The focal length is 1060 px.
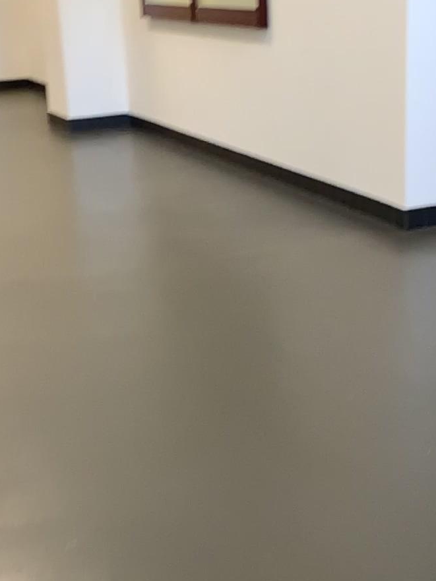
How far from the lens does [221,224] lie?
476 cm

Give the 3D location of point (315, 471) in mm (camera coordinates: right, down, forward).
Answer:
(231, 429, 2506)

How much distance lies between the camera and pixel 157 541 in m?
2.24

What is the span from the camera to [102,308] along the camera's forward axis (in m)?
3.72

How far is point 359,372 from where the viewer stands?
3074 millimetres

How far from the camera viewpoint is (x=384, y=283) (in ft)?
12.6

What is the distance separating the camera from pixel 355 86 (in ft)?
15.4

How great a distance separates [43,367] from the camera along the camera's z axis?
321 cm

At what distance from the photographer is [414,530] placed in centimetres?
222

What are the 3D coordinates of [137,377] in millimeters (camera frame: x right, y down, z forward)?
(-237, 256, 3120)

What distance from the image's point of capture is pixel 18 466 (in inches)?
102
